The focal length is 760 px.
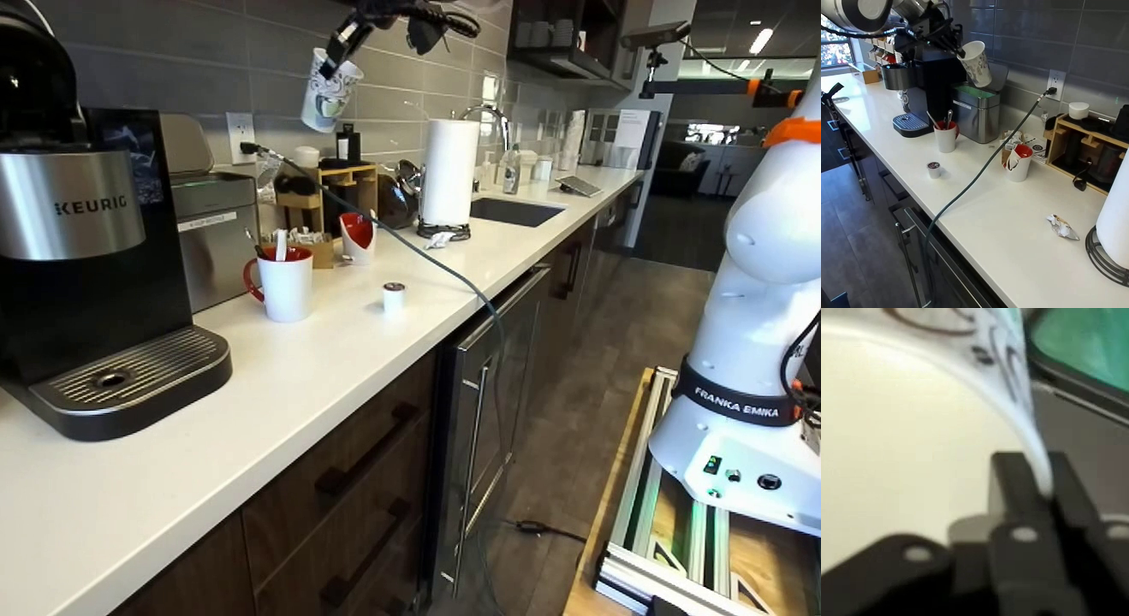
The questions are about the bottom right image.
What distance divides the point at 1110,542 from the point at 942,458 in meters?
0.09

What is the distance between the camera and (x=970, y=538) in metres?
0.14

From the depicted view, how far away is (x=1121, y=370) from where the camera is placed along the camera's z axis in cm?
44.8

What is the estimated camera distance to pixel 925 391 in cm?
21.5

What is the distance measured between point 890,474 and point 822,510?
0.072ft

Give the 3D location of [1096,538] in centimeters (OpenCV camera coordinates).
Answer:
(2.0, 1.3, 13.1)

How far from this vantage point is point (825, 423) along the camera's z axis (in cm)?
20.8

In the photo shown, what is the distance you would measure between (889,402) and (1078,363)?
26.0 cm

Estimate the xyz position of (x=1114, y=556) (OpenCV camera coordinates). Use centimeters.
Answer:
(2.2, 1.5, 12.5)

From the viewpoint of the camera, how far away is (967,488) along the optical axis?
211 millimetres

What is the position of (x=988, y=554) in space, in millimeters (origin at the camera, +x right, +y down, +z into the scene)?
(2, 15, 124)

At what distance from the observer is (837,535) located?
206 millimetres

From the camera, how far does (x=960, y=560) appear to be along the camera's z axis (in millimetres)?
129

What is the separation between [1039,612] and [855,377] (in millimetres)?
124

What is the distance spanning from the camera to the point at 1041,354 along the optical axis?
0.46 meters

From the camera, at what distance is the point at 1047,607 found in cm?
10.2
